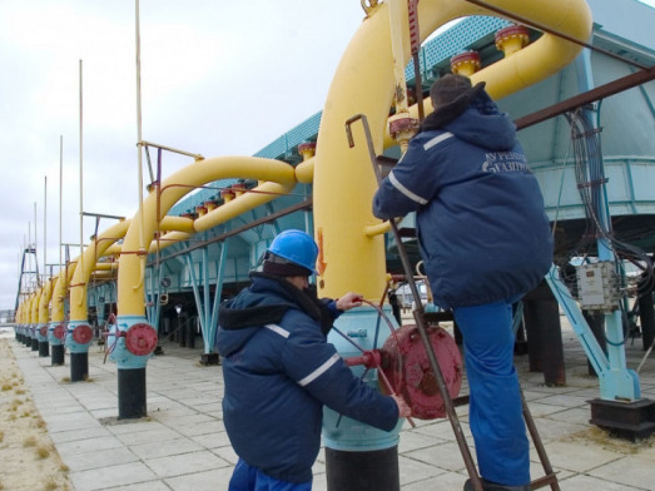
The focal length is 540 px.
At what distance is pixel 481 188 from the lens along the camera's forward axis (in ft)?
6.81

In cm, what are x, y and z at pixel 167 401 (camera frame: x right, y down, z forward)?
(-280, 272, 930)

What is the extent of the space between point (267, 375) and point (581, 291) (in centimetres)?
503

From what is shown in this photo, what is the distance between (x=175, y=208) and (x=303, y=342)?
17.9 metres

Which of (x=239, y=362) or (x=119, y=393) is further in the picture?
(x=119, y=393)

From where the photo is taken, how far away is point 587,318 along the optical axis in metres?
9.80

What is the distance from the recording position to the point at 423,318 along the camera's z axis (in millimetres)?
2347

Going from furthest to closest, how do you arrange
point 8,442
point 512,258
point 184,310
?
point 184,310 → point 8,442 → point 512,258

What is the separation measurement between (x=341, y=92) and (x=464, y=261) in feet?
5.00

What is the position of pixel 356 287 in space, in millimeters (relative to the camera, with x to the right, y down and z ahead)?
(149, 221, 2875)

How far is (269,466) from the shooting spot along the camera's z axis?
2.14 metres

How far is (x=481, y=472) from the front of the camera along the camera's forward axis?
203 cm

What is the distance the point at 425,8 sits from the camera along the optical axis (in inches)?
132

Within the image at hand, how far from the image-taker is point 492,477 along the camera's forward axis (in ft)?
6.53

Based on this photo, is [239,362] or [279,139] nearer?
[239,362]

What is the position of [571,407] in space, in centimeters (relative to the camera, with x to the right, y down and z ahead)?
(321, 214, 734)

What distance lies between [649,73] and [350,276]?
3522 mm

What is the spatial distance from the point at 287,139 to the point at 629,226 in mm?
6510

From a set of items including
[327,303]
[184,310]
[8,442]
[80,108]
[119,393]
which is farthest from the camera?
[184,310]

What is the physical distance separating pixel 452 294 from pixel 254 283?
2.74ft

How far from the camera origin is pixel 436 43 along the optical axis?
7947 mm

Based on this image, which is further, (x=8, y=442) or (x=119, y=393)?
(x=119, y=393)

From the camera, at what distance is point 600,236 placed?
6078mm
